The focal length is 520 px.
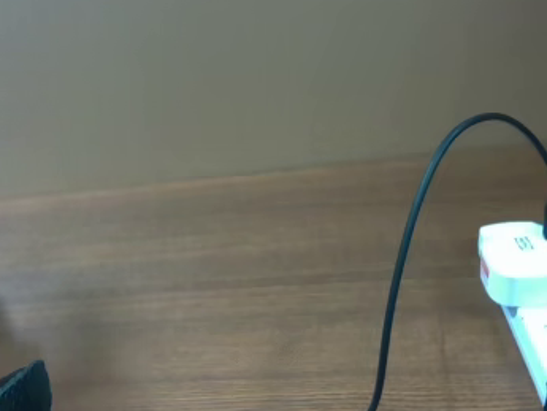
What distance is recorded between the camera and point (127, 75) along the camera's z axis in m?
0.598

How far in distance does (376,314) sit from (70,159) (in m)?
0.455

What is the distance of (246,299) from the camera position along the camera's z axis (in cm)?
41.8

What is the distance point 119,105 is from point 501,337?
483 millimetres

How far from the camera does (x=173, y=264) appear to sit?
0.484m

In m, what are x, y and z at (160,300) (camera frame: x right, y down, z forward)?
(-0.094, 0.080, 0.436)

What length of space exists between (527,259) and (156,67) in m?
0.445

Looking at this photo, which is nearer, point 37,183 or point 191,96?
point 191,96

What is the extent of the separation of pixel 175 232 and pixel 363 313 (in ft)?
0.777

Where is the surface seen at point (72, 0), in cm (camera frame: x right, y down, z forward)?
(-21.6, -22.0, 56.2)

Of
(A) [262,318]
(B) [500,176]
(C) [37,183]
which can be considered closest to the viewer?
(A) [262,318]

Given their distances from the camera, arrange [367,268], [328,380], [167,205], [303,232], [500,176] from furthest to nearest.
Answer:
1. [167,205]
2. [500,176]
3. [303,232]
4. [367,268]
5. [328,380]

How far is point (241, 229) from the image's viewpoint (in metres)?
0.523

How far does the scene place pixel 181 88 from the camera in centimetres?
60.1

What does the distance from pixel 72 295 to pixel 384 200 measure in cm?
31.2

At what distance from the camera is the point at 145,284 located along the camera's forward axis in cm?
46.2

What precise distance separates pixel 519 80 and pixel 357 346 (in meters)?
0.392

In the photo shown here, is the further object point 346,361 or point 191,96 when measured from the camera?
point 191,96

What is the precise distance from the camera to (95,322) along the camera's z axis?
0.423m

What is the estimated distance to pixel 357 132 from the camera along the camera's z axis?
61.3 cm

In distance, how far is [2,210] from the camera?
2.163ft

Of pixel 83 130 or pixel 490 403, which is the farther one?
pixel 83 130

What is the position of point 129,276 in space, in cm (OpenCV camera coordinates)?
(-13.1, 6.5, 47.6)
